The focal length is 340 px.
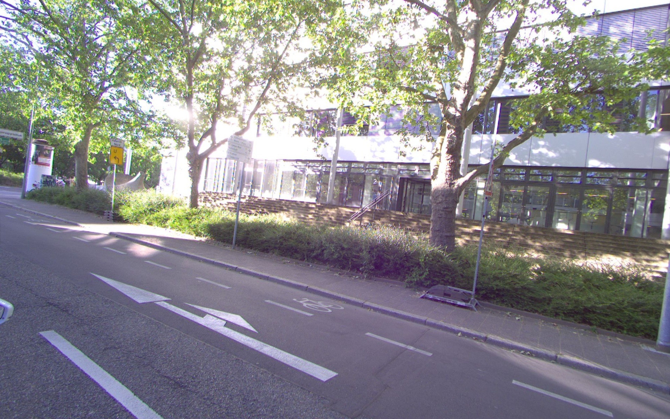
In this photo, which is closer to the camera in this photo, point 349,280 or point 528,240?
point 349,280

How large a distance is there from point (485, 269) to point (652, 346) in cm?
303

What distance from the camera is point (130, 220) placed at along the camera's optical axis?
15.1m

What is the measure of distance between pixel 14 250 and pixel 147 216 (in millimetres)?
7424

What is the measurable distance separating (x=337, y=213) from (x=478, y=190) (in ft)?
28.9

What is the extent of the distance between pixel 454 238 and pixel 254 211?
14428 millimetres

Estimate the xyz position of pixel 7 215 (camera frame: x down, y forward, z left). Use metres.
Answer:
(-0.12, 13.57, 12.95)

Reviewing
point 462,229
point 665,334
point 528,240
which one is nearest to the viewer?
point 665,334

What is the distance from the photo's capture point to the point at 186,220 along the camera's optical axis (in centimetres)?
1316

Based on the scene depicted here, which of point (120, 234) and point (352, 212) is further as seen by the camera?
point (352, 212)

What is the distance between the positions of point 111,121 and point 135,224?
900cm

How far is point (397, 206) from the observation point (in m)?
22.7

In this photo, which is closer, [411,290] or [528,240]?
[411,290]

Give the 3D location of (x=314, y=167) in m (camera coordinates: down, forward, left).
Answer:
(-4.48, 31.09, 2.00)

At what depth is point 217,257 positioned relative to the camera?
31.9 feet

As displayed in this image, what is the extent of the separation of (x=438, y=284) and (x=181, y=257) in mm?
6852

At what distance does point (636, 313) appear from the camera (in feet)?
20.9

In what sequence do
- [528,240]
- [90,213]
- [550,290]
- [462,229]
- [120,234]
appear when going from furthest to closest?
[90,213]
[462,229]
[528,240]
[120,234]
[550,290]

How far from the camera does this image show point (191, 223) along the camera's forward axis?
13005mm

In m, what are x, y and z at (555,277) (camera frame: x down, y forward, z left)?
(1.23, 7.62, -4.84)

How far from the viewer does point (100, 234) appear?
11.9 meters

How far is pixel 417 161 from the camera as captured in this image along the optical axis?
21.8 m

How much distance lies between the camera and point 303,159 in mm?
26506
